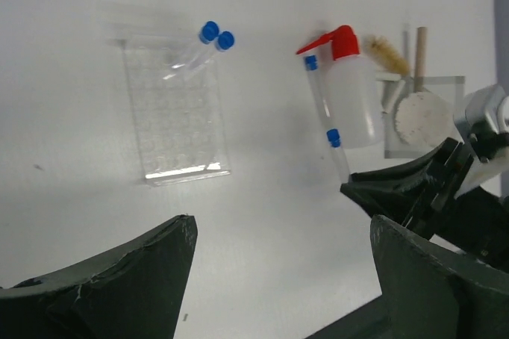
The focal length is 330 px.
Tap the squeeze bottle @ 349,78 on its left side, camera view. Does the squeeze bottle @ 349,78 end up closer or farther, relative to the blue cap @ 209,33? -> Farther.
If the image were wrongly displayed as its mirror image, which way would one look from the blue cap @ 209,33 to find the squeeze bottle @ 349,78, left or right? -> Left.
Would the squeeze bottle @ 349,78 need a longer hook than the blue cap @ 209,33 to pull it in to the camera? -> Yes.
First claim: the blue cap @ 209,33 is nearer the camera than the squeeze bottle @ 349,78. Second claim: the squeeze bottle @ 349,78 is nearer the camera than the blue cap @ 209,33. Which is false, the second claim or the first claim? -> The second claim.
